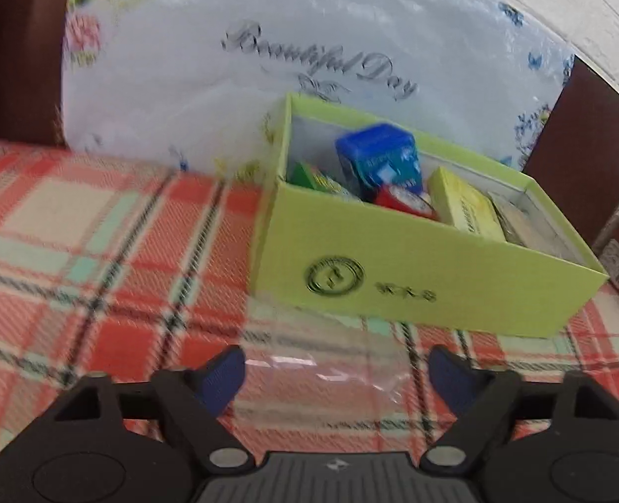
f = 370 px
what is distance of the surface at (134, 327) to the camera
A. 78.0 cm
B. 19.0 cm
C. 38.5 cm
B
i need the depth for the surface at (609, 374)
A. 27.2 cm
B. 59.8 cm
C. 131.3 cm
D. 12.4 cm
A
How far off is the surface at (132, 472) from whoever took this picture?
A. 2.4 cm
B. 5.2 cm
B
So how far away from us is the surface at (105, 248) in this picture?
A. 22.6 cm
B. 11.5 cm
A
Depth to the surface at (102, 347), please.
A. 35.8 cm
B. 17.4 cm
B
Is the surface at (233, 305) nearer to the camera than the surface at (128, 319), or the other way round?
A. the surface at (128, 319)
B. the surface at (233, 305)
A
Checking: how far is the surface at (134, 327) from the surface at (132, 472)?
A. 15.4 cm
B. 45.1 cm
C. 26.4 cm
A
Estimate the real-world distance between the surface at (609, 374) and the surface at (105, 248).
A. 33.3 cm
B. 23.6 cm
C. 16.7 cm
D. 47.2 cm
D
